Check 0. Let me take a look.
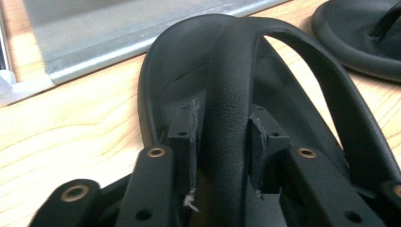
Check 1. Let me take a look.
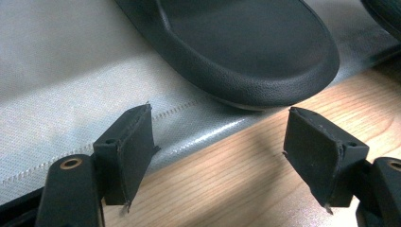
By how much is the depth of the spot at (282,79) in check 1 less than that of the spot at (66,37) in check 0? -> 9.5 cm
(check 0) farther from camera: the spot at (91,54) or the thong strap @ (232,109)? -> the spot at (91,54)
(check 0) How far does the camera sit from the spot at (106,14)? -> about 20.9 cm
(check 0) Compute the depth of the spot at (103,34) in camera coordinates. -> about 19.2 cm
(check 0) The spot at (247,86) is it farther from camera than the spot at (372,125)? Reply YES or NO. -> NO
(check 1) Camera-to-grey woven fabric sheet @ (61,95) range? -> about 12.7 cm
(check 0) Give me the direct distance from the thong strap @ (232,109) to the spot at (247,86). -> about 1.3 cm
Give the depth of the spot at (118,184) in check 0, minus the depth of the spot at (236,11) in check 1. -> -5.4 cm
